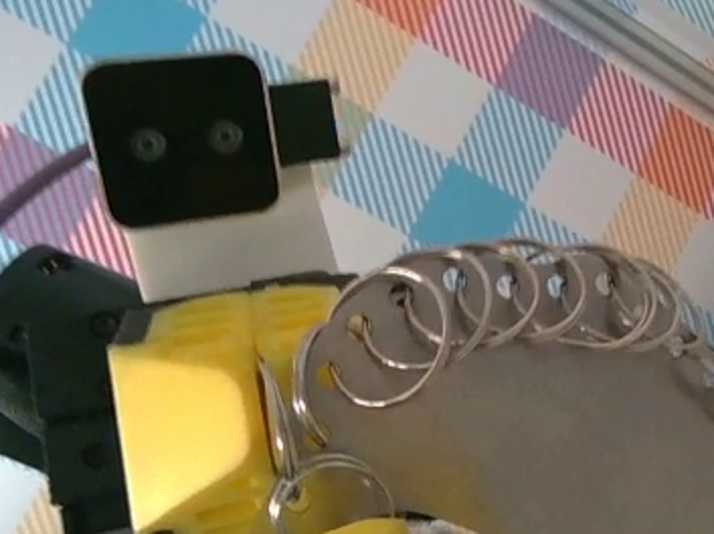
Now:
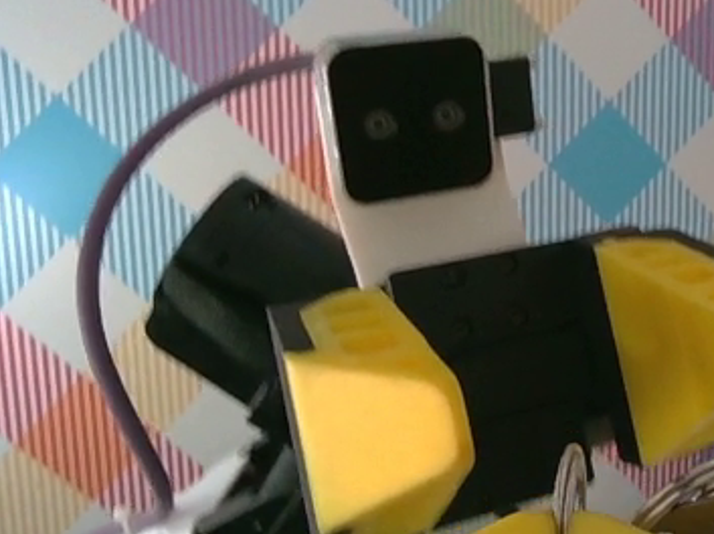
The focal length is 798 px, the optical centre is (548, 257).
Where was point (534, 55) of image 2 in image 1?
[363, 131]
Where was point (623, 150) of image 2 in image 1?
[479, 202]
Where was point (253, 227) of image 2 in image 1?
moved
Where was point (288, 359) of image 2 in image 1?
moved
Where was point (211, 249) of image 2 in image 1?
moved
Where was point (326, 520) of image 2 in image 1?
moved
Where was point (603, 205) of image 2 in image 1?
hidden
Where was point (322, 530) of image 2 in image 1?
moved
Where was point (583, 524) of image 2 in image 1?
on the gripper
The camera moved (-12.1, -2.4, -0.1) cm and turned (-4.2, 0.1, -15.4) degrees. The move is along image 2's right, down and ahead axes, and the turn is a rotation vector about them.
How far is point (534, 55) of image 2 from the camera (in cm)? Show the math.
In image 1: (363, 131)
Lens distortion: small
With the camera's turn undone = (363, 131) rotated by (4.2, -0.1, 15.4) degrees = (407, 25)
Disparity in x = 407 - 534 = -127 px
Pixels from centre = 407 - 548 = -141 px
Depth = (focal length · move right - pixels from centre · move ahead) / disparity = (798 · (-12.1) - (-141) · (-0.1)) / (-127) = (-9655.8 - 14.1) / (-127) = -9669.9 / (-127) = 76.1 cm
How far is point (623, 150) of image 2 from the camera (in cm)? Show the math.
In image 1: (479, 202)
Lens distortion: small
With the camera's turn undone = (479, 202) rotated by (4.2, -0.1, 15.4) degrees = (502, 127)
Disparity in x = 502 - 623 = -121 px
Pixels from centre = 502 - 548 = -46 px
Depth = (focal length · move right - pixels from centre · move ahead) / disparity = (798 · (-12.1) - (-46) · (-0.1)) / (-121) = (-9655.8 - 4.6) / (-121) = -9660.4 / (-121) = 79.8 cm
